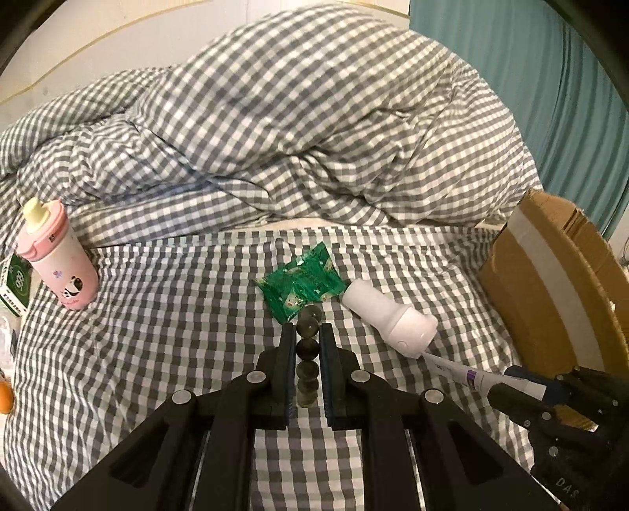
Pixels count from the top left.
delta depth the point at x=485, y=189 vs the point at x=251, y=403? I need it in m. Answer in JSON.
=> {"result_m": 0.208}
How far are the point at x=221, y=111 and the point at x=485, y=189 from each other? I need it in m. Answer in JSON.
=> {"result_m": 0.376}
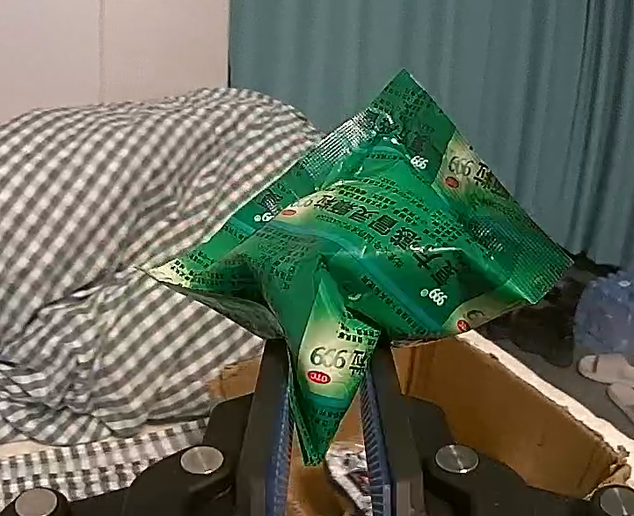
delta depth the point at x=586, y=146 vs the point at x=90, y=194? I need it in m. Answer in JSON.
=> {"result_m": 1.612}
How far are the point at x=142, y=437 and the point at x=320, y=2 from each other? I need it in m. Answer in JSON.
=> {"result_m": 1.281}
